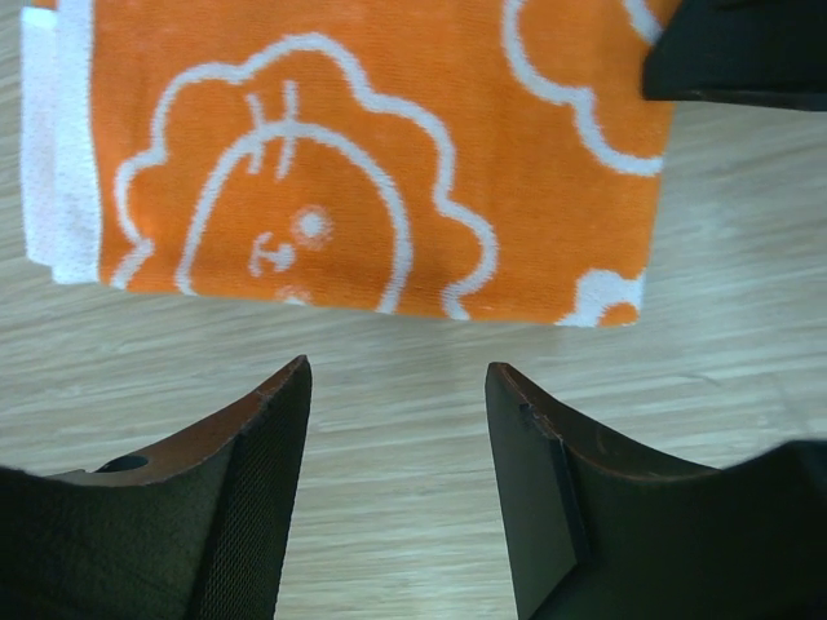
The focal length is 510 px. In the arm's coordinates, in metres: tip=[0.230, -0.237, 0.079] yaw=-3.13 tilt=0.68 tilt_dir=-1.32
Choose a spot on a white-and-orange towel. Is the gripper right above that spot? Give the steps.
White-and-orange towel: at (362, 154)
Going straight down, the gripper lands at: (434, 320)
Error right in the image ≈ -0.026 m
Error up in the image ≈ 0.066 m
Image right, in the arm's axes = (cos(yaw), sin(yaw)) = (cos(-3.13), sin(-3.13)) = (-1.000, -0.012)
Image up, in the arm's axes = (-sin(yaw), cos(yaw)) = (0.012, -1.000)
Move = error right × image right + error up × image up = -0.026 × (-1.000, -0.012) + 0.066 × (0.012, -1.000) = (0.027, -0.066) m
Target = tip + move = (0.230, -0.237) + (0.027, -0.066) = (0.257, -0.303) m
Length of the move = √(0.027² + (-0.066)²) = 0.071 m
Lined up (within 0.02 m)? 0.071 ≥ 0.02, so no
